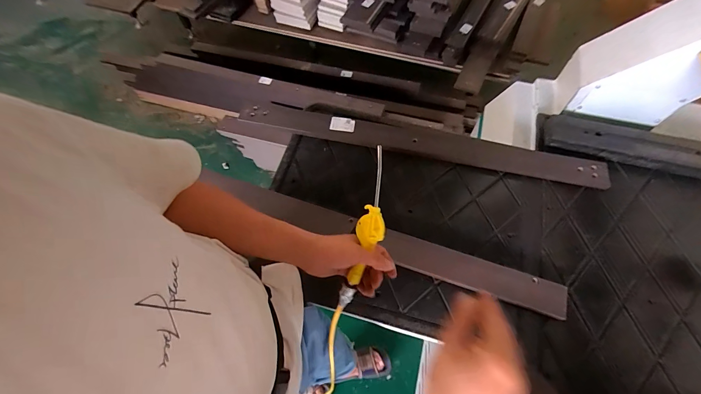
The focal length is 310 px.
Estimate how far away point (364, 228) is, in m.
0.48
